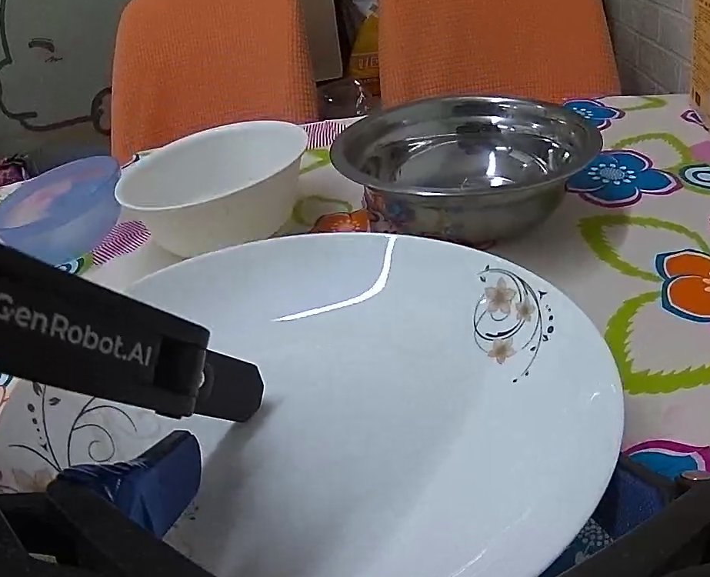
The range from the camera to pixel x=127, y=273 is 13 in.
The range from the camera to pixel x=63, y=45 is 53 in.
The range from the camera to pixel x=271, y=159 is 14 in.
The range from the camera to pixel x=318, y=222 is 13 in.
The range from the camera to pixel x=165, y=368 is 4 in.
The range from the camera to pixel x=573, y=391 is 5 in.
